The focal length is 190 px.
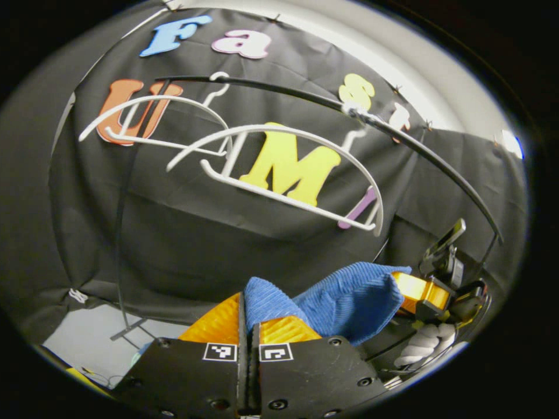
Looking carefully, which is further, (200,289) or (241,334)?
(200,289)

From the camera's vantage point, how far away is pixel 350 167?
0.715 meters

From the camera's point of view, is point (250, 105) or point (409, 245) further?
point (409, 245)

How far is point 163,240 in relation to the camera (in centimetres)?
57.6

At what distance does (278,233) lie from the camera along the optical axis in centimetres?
70.2

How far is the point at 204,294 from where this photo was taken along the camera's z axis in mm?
741

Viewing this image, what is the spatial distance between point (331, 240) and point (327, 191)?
0.244 metres

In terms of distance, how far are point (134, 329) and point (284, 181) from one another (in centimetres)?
117.2

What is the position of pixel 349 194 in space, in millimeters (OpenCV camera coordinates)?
(297, -71, 744)

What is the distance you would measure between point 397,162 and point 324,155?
39.9cm

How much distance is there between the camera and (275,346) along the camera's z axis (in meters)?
0.062

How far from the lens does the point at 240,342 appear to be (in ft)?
0.223

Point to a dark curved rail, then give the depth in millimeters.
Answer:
(340,107), 195 millimeters

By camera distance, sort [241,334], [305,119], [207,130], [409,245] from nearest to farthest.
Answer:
1. [241,334]
2. [207,130]
3. [305,119]
4. [409,245]

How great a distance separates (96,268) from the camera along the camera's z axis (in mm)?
535

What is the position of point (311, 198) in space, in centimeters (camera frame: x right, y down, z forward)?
(12.2, -4.8, 69.0)

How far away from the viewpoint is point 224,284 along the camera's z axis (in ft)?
2.455

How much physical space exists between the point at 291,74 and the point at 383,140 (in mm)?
490
